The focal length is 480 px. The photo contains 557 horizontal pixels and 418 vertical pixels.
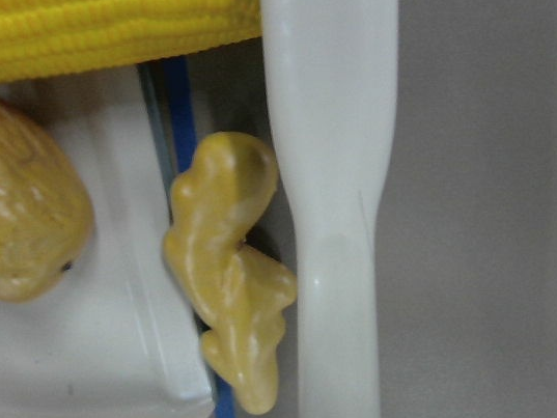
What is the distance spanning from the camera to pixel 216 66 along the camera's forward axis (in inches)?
8.41

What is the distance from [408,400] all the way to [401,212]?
10.2 cm

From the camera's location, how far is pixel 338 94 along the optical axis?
0.122 meters

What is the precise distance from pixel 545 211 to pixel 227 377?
172mm

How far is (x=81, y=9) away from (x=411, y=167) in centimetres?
14.9

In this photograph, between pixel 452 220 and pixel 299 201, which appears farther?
pixel 452 220

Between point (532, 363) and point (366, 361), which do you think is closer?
point (366, 361)

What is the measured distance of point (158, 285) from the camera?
228 millimetres

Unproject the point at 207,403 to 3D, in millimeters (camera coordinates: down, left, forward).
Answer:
(97, 35, 237)

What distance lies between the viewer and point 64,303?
0.231 meters

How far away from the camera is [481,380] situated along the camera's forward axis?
0.813 ft

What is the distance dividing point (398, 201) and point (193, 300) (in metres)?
0.106

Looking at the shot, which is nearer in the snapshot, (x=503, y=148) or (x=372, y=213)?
(x=372, y=213)

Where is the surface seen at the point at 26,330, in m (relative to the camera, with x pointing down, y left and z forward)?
(0.058, 0.121, 0.233)

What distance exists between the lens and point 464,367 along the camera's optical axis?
0.807 ft

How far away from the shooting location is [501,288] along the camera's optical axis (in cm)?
23.8

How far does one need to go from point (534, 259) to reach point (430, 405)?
9.3 centimetres

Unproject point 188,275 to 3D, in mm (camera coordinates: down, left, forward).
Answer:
(28, 38, 206)

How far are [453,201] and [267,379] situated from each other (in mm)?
122

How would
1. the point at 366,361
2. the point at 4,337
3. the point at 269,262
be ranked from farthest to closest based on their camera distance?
the point at 4,337
the point at 269,262
the point at 366,361

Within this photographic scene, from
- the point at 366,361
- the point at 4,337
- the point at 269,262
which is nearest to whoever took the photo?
the point at 366,361

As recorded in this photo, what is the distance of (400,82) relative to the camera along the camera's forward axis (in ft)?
0.713

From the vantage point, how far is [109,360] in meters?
0.237
